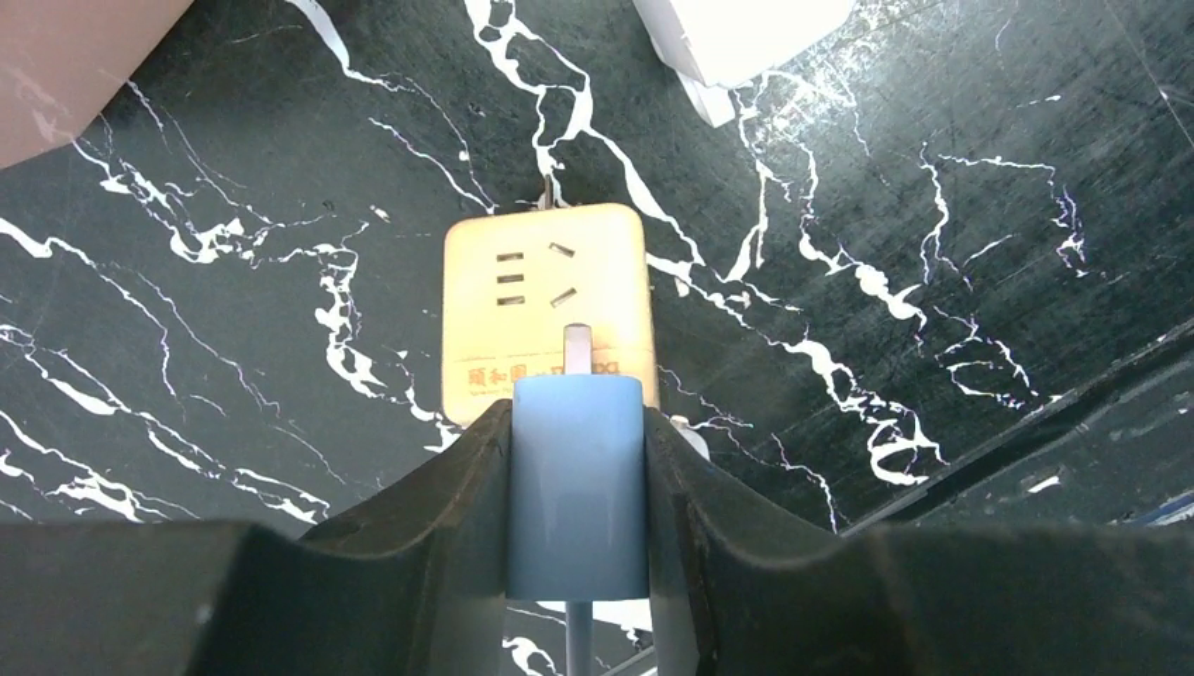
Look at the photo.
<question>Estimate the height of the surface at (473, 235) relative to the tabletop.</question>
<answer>The surface at (473, 235) is 1.8 in above the tabletop.</answer>
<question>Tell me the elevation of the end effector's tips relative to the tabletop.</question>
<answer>The fingertips are 3.2 in off the tabletop.</answer>
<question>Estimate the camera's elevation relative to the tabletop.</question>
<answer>The camera is 8.0 in above the tabletop.</answer>
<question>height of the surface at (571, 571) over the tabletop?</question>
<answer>The surface at (571, 571) is 5.0 in above the tabletop.</answer>
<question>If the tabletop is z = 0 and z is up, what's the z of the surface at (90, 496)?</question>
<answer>Measured up from the tabletop, the surface at (90, 496) is at 0.0 in.</answer>
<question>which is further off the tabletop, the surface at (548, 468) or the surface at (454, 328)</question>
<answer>Of the surface at (548, 468) and the surface at (454, 328), the surface at (548, 468) is higher.</answer>
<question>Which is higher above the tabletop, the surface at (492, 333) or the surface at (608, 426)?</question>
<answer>Of the surface at (492, 333) and the surface at (608, 426), the surface at (608, 426) is higher.</answer>
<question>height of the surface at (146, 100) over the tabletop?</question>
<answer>Relative to the tabletop, the height of the surface at (146, 100) is 0.0 in.</answer>
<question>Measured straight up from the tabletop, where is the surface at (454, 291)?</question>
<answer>Measured up from the tabletop, the surface at (454, 291) is at 2.2 in.</answer>
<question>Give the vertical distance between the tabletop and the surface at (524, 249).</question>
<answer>The surface at (524, 249) is 2.0 in above the tabletop.</answer>
